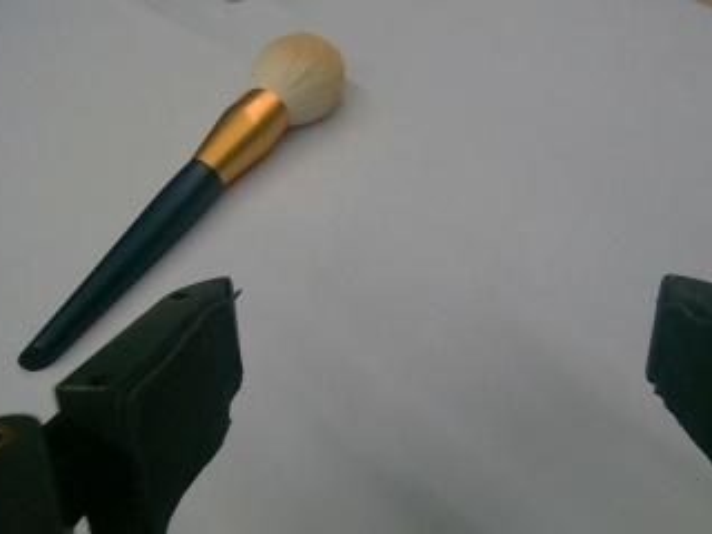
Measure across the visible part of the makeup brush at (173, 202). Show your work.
Physical size ~ 18.2 cm
Edges: (20, 356), (330, 46)
Apparent size = sqrt((330 - 20)**2 + (356 - 46)**2) = 438 px
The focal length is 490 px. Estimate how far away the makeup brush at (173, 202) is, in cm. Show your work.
Distance = focal length * physical size / apparent size = 490 * 18.2 / 438 = 20.4 cm
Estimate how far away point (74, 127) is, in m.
0.24
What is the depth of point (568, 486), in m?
0.15
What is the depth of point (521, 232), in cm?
21.2
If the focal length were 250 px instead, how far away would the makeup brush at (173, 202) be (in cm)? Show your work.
Distance = focal length * physical size / apparent size = 250 * 18.2 / 438 = 10.4 cm
